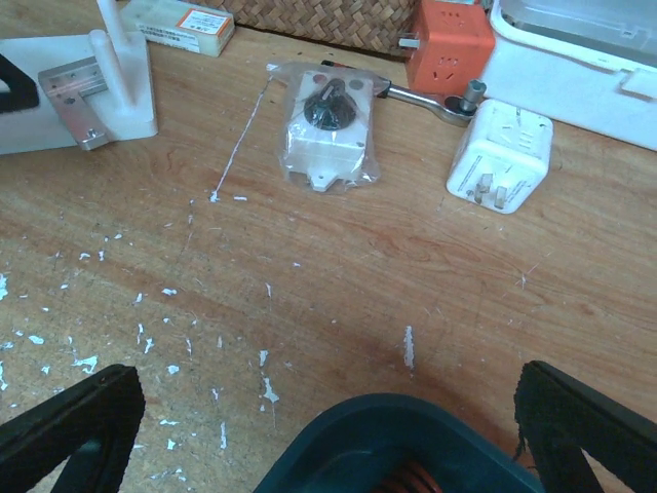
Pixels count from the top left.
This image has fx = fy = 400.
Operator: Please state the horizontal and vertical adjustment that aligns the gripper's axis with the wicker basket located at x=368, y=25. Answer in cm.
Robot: 3.2 centimeters right, 8.8 centimeters up
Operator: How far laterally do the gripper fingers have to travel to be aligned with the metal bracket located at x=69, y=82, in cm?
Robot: 19.7 centimeters left
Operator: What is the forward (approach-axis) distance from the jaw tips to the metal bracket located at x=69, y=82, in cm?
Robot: 24.3 centimeters
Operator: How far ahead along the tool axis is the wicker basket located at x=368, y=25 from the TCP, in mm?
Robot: 346 millimeters
